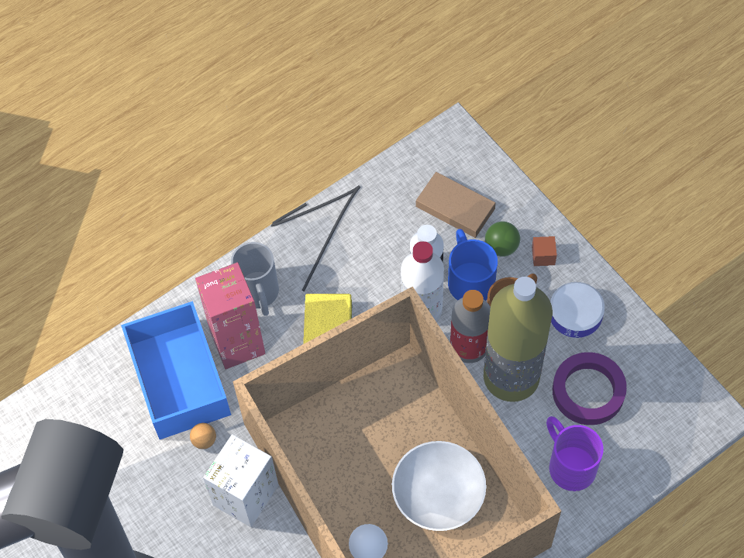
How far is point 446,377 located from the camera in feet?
7.463

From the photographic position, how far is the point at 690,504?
3.069 metres

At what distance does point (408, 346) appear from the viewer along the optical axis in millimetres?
2385

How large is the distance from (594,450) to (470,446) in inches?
7.36

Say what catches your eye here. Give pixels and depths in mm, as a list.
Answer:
- cube (544, 251): 2419 mm
- box (455, 204): 2474 mm

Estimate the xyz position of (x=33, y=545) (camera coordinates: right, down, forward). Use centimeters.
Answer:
(-50.2, 39.5, 225.7)

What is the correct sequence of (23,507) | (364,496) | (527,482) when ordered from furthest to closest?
(364,496) → (527,482) → (23,507)

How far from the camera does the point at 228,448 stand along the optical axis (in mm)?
2183

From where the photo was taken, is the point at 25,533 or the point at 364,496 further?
the point at 364,496

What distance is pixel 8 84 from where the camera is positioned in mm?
3568

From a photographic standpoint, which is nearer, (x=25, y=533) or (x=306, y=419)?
(x=25, y=533)

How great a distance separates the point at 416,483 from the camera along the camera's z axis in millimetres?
2279

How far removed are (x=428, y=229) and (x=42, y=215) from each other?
1349 millimetres

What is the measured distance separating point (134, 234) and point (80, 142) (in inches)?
10.98

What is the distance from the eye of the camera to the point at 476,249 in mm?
2404

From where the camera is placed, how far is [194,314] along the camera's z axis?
2.345m

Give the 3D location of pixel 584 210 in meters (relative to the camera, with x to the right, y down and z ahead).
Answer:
(0.473, -0.152, 3.380)

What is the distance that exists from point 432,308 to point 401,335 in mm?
63
